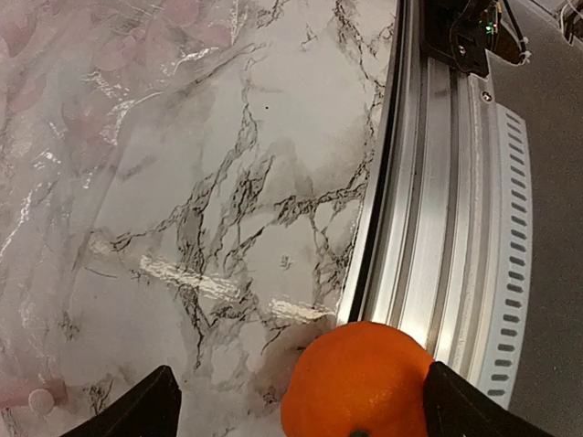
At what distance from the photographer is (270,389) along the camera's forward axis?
0.14m

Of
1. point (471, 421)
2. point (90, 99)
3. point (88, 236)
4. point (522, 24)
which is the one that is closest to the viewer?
point (471, 421)

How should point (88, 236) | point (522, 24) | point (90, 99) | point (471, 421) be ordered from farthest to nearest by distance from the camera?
point (522, 24) → point (90, 99) → point (88, 236) → point (471, 421)

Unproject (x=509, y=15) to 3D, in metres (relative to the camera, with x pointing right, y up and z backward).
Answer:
(0.274, 0.259, -0.265)

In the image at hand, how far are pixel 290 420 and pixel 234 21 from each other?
25.9 cm

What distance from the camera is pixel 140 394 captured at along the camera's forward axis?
71mm

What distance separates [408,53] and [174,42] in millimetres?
187

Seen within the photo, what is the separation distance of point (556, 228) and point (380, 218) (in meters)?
0.17

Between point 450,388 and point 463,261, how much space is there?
0.407 ft

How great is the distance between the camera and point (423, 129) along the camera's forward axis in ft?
0.65

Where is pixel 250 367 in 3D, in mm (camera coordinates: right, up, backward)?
(-22, -77, -148)

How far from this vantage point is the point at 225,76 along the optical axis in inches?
7.55

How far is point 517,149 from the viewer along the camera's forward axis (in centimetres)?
20.7

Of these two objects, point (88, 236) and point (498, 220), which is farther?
point (498, 220)

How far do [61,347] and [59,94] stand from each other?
17.9cm

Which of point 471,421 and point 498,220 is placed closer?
point 471,421

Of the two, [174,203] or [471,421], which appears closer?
[471,421]

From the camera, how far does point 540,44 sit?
0.878 feet

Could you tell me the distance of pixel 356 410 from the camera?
84mm

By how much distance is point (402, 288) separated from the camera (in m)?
0.17

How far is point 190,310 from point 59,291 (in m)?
0.09

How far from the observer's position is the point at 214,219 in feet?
0.54

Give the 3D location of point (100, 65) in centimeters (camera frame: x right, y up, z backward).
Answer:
(-14.6, 11.8, -18.6)
